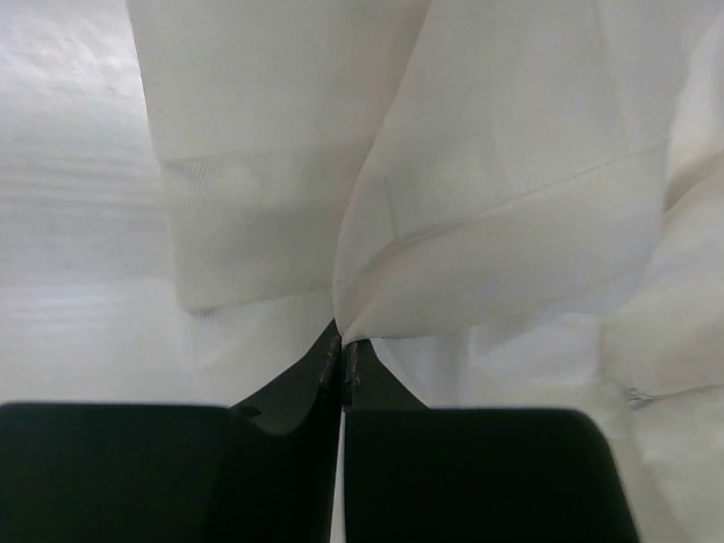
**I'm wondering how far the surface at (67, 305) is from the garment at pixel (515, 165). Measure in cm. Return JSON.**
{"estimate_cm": 16.4}

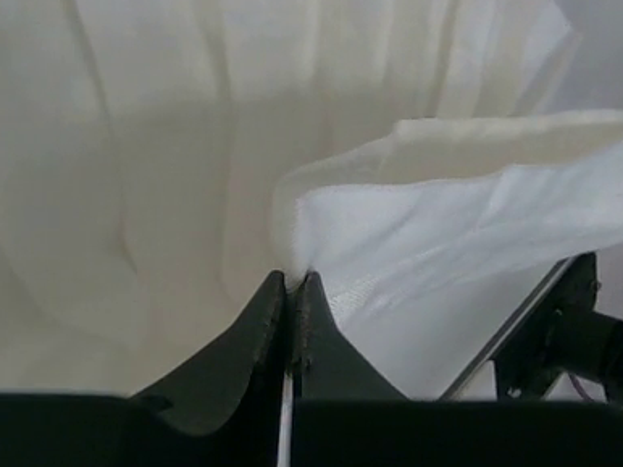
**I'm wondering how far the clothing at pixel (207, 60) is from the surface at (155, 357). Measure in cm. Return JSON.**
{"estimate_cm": 13.4}

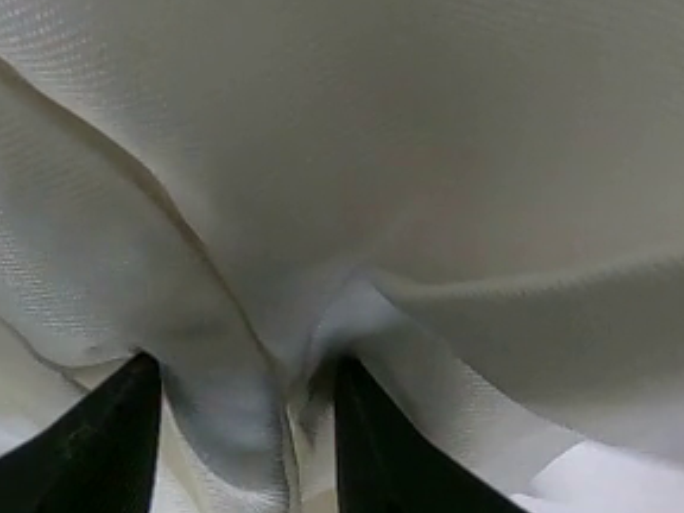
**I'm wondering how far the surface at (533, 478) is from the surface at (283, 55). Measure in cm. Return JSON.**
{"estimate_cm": 9.5}

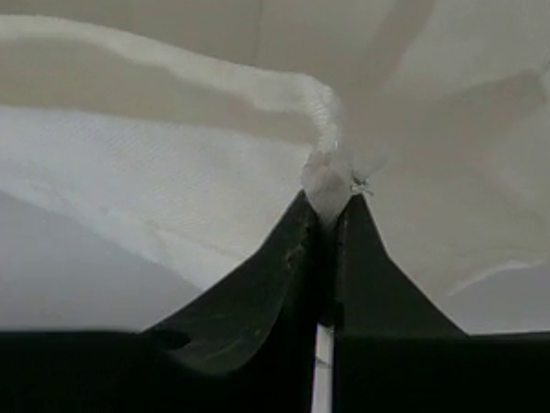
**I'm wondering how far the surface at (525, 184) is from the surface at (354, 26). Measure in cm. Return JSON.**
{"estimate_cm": 10.1}

